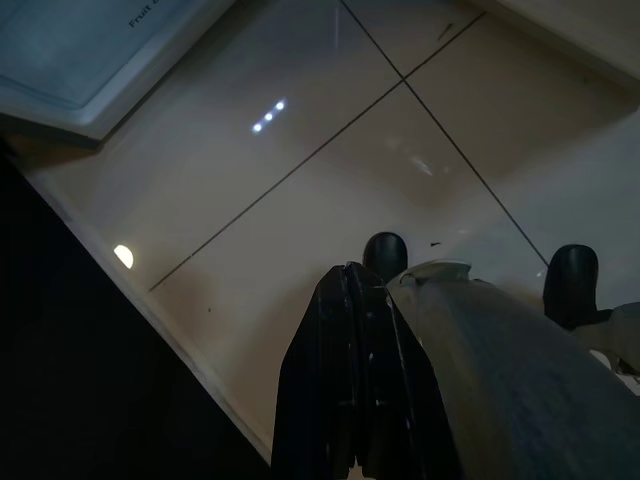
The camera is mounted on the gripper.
Checking: how far is the pale floor tiles at [331, 170] from my camera right now in m? Roughly is fine.
Answer:
0.63 meters
in the picture how much farther away the spot at pixel [624, 340] is than the spot at pixel [345, 369]
Use m. Roughly is fine.
Answer:
0.36 meters
What distance is there between the pale floor tiles at [331, 170] and the spot at pixel [72, 214] in m? Roughly is fine.
Answer:
0.41 meters
Looking at this photo, what's the depth of the spot at pixel [72, 214] in m? Roughly is fine.
Answer:
0.64 meters
What distance is the spot at pixel [606, 260] from the camera at in m? Roughly is fine.
Answer:
0.61 meters
